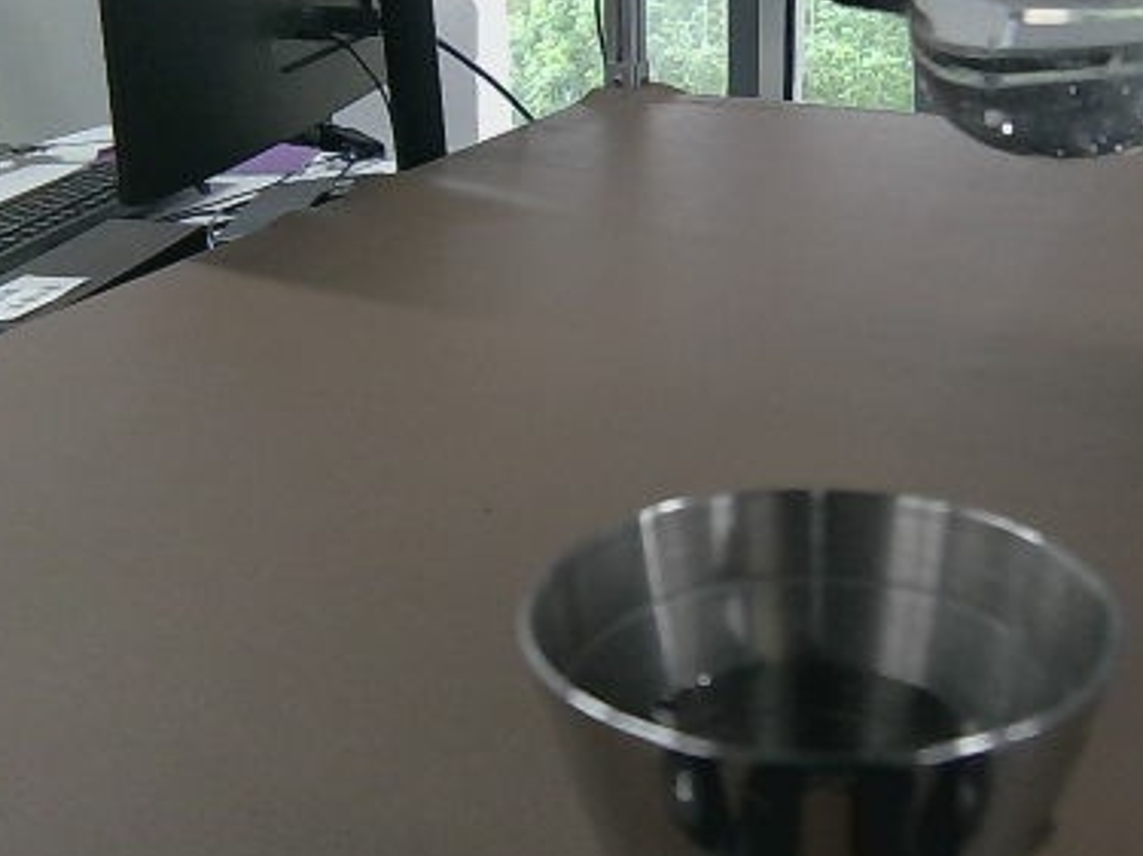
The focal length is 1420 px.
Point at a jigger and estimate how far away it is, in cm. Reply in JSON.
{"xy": [824, 696], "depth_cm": 13.1}
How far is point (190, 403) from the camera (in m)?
0.68
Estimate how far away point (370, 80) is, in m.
1.20
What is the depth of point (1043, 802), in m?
0.10
